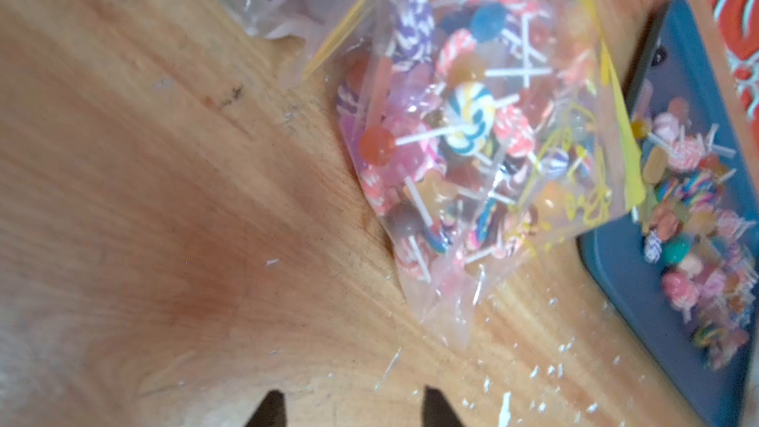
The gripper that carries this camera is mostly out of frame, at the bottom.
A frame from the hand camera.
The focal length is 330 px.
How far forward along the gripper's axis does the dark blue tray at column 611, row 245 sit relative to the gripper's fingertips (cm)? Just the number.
15.3
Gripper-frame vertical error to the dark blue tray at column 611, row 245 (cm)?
down by 4.3
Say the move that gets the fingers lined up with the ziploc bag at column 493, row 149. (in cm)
right by 5.8 / up by 5.1
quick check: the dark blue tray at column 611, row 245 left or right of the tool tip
right
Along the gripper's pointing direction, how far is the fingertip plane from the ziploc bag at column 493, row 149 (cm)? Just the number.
6.8
